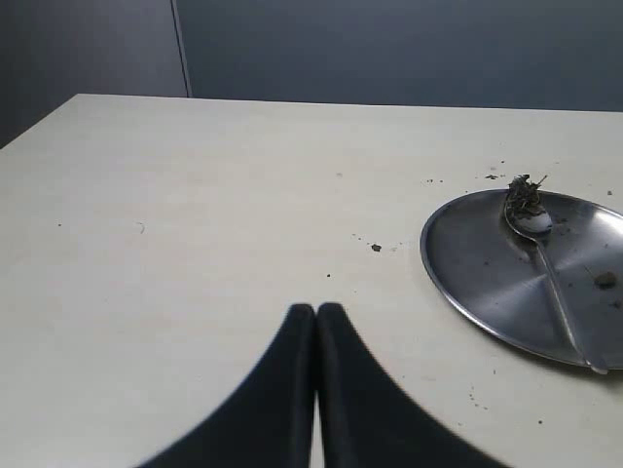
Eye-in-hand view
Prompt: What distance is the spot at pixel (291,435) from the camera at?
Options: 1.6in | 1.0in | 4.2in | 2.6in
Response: 2.6in

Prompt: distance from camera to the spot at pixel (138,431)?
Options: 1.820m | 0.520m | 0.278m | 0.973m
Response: 0.278m

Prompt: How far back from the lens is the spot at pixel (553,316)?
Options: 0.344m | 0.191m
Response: 0.344m

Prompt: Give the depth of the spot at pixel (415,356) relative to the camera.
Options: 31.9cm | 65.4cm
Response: 31.9cm

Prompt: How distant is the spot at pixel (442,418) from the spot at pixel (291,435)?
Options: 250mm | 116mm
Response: 250mm

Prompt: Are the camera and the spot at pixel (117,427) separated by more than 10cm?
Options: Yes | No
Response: Yes

